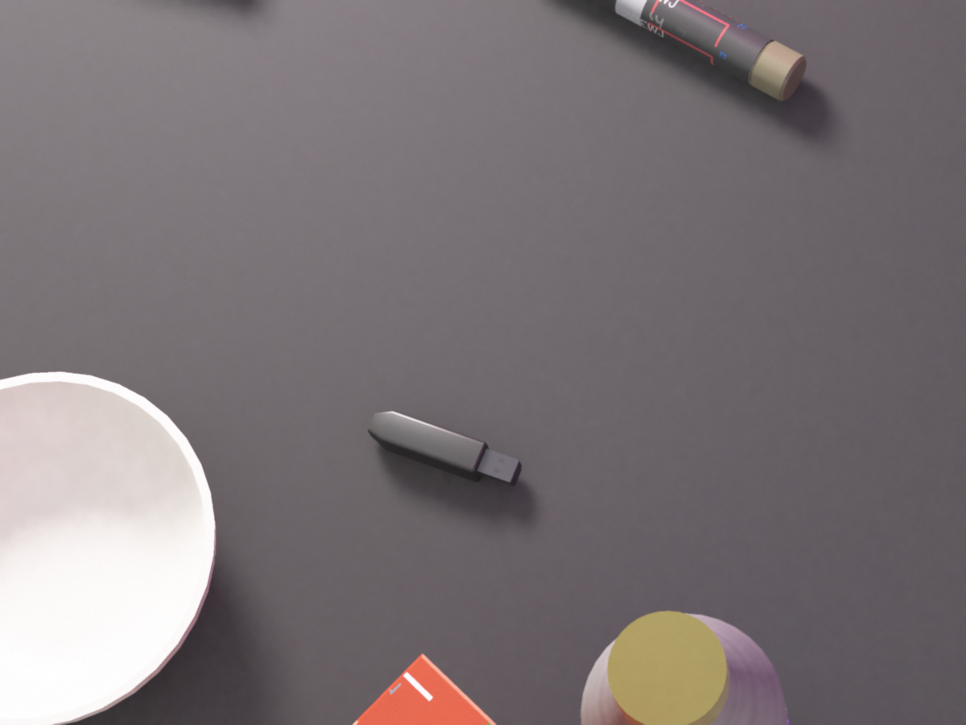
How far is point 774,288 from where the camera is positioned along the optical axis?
86.8cm

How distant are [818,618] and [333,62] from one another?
259 millimetres

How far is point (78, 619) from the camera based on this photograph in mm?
860

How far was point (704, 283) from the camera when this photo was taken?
872 millimetres

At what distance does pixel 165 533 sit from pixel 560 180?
0.581ft

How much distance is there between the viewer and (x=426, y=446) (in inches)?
33.62

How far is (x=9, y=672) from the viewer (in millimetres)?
854

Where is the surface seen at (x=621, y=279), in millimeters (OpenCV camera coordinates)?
(46, -28, 877)

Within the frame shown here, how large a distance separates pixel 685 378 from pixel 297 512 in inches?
5.27

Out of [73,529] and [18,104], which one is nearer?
[73,529]

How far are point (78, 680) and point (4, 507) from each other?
0.220 feet

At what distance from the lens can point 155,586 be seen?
0.86 metres

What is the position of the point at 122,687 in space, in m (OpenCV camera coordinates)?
(-0.111, 0.100, 0.816)

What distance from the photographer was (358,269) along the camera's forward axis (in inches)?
35.15

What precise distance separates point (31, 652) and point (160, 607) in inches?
1.77

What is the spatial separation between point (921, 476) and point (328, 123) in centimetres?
23.7

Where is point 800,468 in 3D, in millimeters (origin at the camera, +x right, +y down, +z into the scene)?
(101, 34, 846)

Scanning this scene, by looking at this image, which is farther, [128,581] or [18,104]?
[18,104]

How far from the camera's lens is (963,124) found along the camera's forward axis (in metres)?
0.88

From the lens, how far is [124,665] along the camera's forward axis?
0.85 meters
